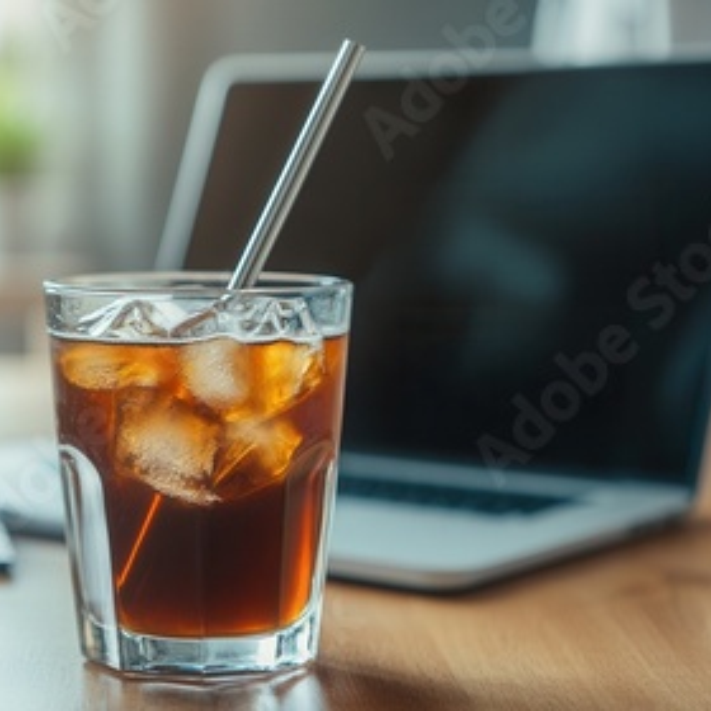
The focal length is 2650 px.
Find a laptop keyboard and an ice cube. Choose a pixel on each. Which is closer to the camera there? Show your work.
Laptop keyboard: at (448, 496), depth ≈ 102.8 cm
Ice cube: at (112, 366), depth ≈ 78.7 cm
Depths: 78.7 < 102.8
Answer: ice cube
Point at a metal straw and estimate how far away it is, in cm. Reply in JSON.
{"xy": [295, 166], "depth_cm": 79.8}
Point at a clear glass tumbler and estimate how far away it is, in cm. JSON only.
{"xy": [199, 465], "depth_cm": 77.9}
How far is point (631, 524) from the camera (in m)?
0.984
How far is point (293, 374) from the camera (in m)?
0.787
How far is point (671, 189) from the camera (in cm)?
100.5
